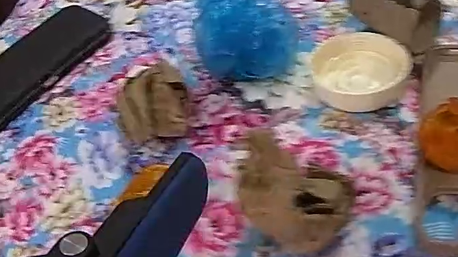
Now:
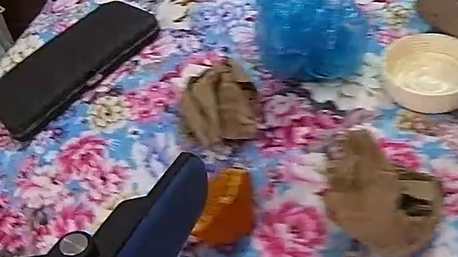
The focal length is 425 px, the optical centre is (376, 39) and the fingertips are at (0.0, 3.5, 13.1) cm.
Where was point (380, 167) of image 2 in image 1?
[280, 165]
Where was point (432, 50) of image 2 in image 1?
[366, 49]
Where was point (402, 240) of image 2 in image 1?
[304, 237]
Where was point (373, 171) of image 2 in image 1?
[274, 170]
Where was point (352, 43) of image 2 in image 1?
[281, 43]
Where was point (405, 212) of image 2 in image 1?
[303, 210]
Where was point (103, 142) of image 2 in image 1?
[53, 140]
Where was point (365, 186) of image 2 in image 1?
[271, 184]
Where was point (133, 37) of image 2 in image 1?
[88, 40]
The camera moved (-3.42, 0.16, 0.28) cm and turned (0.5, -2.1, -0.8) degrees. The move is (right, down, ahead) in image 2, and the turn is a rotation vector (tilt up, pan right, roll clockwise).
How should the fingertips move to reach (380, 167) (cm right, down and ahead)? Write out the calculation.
Match in image 1: (280, 165)
Lens distortion: small
With the camera's turn undone = (280, 165) rotated by (-0.5, 2.1, 0.8) degrees = (294, 167)
Parallax in x = 294 - 380 = -86 px
Pixels from centre = 294 - 376 = -82 px
Depth = (focal length * move right - pixels from centre * move ahead) / parallax = (425 * (-3.42) - (-82) * 0.28) / (-86) = (-1453.5 - (-22.96)) / (-86) = -1430.54 / (-86) = 16.6 cm
Right of the camera ~ 0.2 cm
Down from the camera ~ 5.2 cm
From the fingertips = (right, down, depth) - fingertips = (0.2, 5.2, 16.6) - (0.0, 3.5, 13.1) = (0.2, 1.7, 3.5) cm
Would the fingertips close on that exact spot? no
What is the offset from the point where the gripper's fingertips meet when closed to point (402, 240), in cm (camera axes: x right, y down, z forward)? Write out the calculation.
Match in image 1: (304, 237)
Lens distortion: too large to triangulate
Depth by eye ~ 15.1 cm
Right of the camera ~ 1.0 cm
Down from the camera ~ 7.8 cm
From the fingertips = (right, down, depth) - fingertips = (1.0, 7.8, 15.1) - (0.0, 3.5, 13.1) = (1.0, 4.3, 2.0) cm
Would the fingertips close on that exact spot? no
